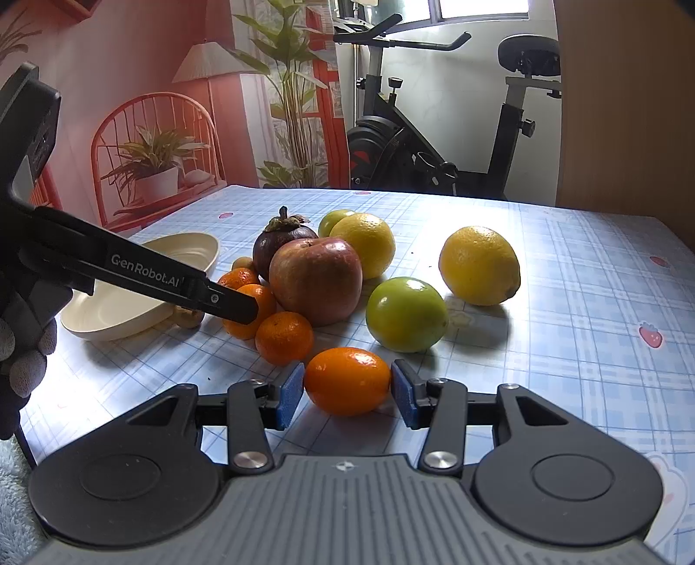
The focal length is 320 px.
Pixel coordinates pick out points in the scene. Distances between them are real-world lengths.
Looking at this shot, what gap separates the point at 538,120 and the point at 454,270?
43.00 inches

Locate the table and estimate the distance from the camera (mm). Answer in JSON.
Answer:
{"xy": [586, 304], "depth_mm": 209}

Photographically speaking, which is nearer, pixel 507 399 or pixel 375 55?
pixel 507 399

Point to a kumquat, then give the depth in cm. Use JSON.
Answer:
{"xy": [346, 380], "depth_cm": 13.1}

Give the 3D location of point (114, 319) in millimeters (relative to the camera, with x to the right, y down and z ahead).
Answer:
(-233, 33, 270)

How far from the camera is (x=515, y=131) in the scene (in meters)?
0.756

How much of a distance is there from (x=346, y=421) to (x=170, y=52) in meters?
1.049

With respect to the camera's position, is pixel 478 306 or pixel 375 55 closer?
pixel 478 306

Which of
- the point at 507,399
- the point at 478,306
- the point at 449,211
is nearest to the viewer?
the point at 507,399

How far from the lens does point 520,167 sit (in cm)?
105.2

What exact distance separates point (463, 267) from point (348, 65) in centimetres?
152.9

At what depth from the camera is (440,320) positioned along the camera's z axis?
0.588 feet

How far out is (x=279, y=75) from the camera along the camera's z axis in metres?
0.916

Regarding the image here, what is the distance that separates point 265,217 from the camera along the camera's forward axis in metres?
0.456

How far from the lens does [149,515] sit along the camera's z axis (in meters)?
0.036

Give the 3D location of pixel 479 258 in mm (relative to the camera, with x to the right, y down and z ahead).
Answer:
(90, -19, 204)

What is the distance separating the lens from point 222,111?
860 millimetres

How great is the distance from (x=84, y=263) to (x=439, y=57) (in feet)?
4.715

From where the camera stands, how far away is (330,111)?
3.550 ft
